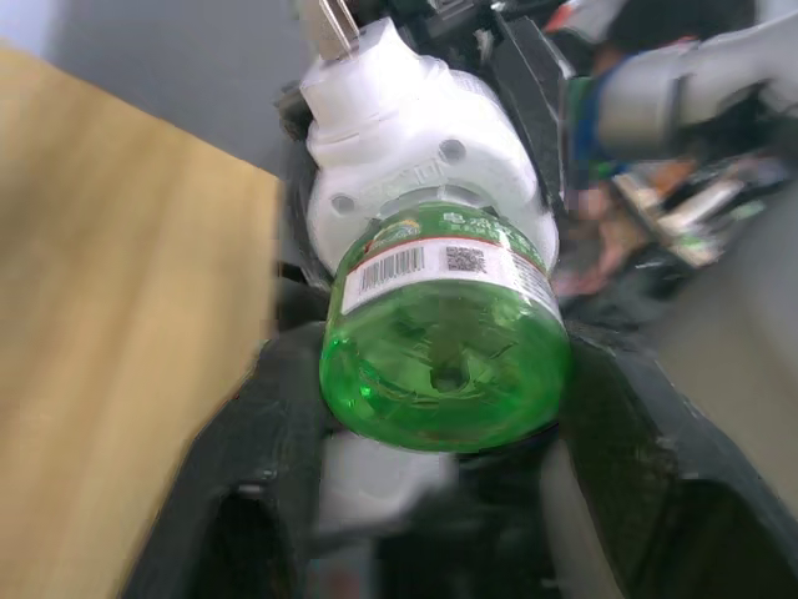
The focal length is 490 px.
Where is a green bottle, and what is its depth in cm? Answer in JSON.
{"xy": [447, 356], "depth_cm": 8.2}
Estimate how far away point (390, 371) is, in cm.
8.4
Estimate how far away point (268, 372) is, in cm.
7.5
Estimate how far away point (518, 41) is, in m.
0.13
